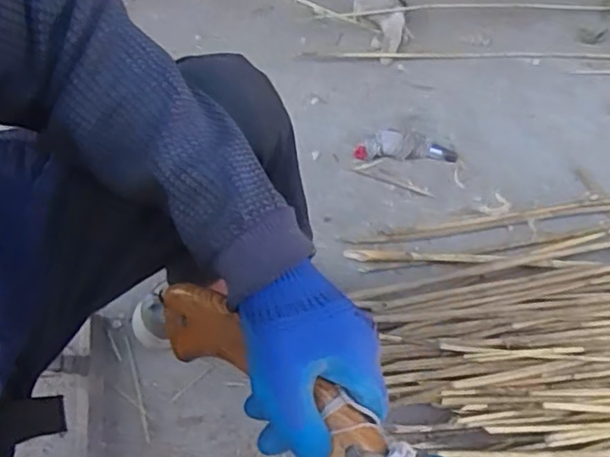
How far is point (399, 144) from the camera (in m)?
1.022
